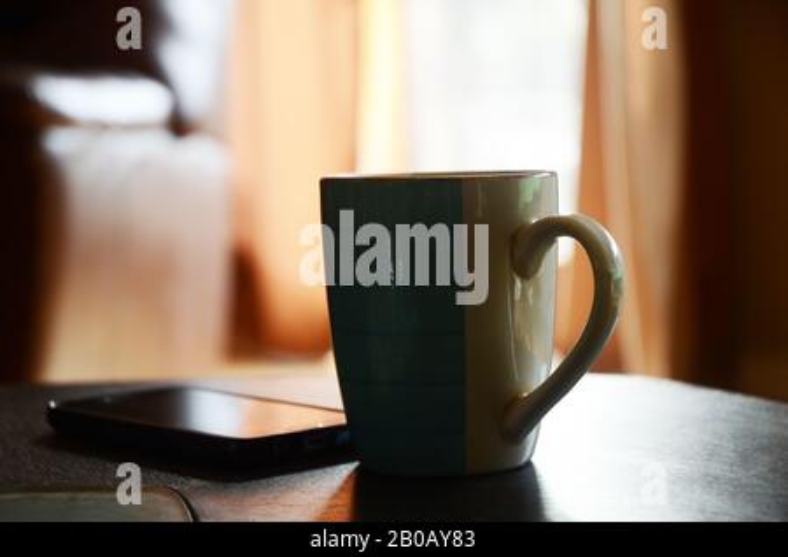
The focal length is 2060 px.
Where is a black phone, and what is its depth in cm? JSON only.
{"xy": [205, 426], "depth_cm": 78.2}
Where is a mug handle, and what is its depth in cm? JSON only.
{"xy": [598, 317], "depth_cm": 72.7}
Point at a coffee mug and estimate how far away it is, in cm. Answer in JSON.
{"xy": [454, 312], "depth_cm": 74.0}
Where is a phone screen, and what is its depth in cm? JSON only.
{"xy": [212, 412], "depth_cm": 81.6}
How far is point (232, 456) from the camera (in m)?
0.750
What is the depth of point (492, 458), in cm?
74.6
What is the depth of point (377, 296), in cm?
74.5
